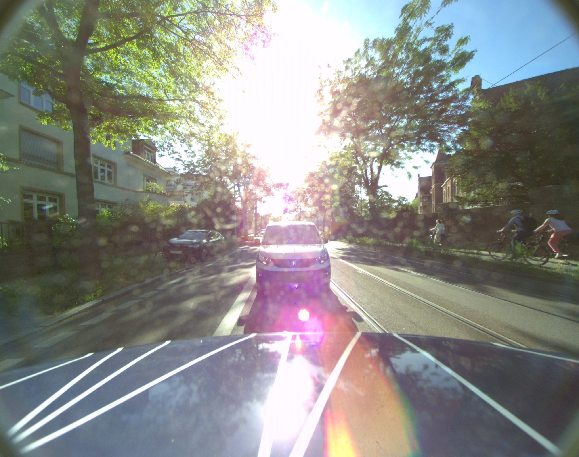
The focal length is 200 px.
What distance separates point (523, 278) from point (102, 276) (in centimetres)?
1214

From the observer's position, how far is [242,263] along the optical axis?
10125 mm

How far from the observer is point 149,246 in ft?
41.5

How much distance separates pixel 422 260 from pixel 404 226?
851 centimetres

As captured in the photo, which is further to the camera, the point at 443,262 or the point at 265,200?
the point at 265,200

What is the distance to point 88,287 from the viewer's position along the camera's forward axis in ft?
17.0

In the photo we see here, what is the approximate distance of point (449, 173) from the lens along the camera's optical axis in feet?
51.1

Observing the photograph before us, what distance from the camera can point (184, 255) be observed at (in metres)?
9.47

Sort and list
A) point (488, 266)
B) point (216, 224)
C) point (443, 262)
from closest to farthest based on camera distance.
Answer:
point (488, 266)
point (443, 262)
point (216, 224)

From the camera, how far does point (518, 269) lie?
6.19 m

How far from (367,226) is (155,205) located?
22.9 meters

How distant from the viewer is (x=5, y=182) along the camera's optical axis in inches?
387

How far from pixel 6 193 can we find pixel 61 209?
2.58m

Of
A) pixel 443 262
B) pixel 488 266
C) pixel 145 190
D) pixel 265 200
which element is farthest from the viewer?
pixel 265 200

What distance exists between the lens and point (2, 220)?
9711mm

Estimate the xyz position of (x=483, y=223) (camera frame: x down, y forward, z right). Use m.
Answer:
(-0.35, 10.45, 9.90)

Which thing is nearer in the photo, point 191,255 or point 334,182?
point 191,255

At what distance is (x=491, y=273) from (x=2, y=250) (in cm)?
1525

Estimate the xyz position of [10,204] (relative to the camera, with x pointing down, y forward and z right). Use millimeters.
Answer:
(-1278, 9964, -13743)

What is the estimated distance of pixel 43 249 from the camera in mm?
7033

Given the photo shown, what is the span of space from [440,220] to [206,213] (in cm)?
2503

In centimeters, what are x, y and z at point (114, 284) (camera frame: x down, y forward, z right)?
(148, 564, -488)

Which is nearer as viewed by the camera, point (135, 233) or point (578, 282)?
point (578, 282)
